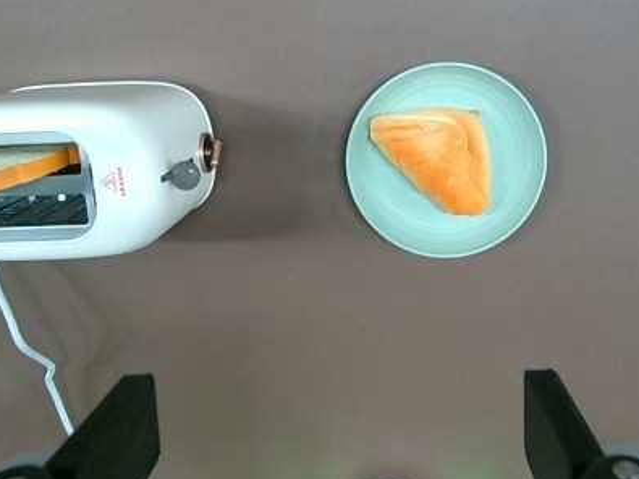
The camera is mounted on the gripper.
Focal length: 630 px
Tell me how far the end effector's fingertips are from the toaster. About 38.0 cm
